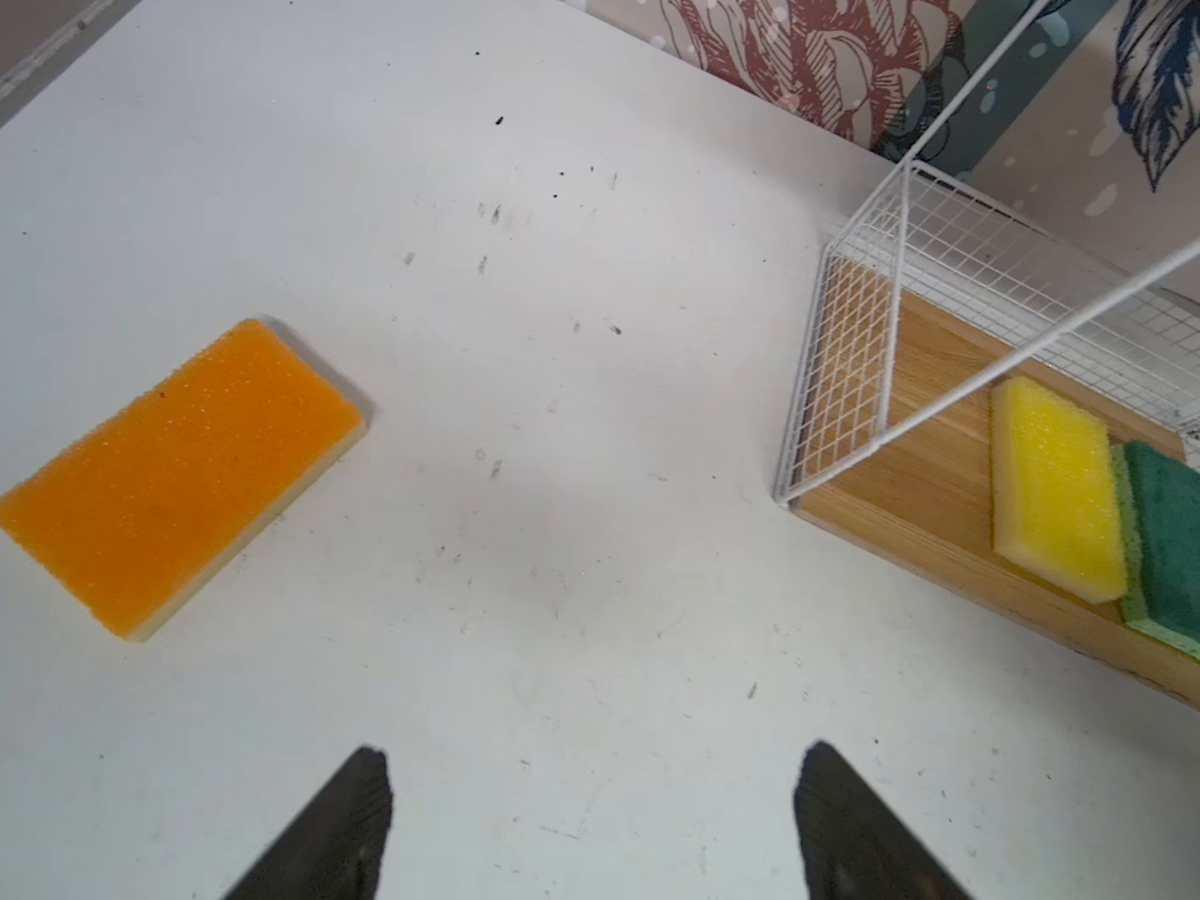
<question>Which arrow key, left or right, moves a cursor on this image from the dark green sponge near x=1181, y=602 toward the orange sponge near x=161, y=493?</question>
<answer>left</answer>
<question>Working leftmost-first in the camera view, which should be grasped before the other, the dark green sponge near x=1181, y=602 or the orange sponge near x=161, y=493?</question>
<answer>the orange sponge</answer>
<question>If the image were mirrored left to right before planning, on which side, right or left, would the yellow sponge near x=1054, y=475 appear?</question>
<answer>left</answer>
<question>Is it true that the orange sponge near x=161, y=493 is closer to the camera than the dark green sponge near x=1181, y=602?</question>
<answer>yes</answer>
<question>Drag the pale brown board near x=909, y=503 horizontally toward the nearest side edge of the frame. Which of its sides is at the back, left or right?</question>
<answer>left</answer>
